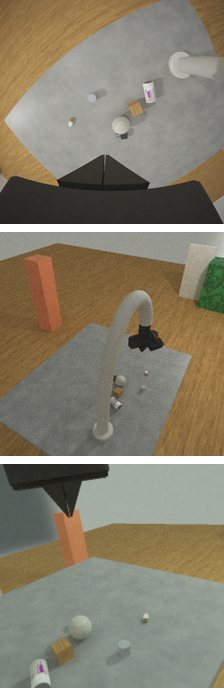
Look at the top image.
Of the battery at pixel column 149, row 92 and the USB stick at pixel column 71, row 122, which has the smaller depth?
The battery
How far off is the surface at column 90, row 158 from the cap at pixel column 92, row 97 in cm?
26.0 centimeters
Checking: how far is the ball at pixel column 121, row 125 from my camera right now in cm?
36.8 centimeters
